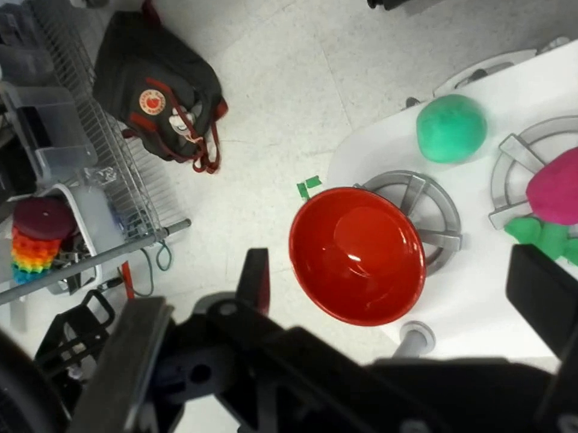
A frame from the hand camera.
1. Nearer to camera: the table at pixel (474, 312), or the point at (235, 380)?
the point at (235, 380)
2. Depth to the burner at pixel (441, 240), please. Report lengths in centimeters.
roughly 50.4 centimeters
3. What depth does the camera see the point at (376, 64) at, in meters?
roughly 0.994 meters
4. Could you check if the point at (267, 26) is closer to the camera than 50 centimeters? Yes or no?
no
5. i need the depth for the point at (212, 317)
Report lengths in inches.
roughly 4.4 inches
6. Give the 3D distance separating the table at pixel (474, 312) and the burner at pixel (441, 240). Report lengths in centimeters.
roughly 9.3 centimeters
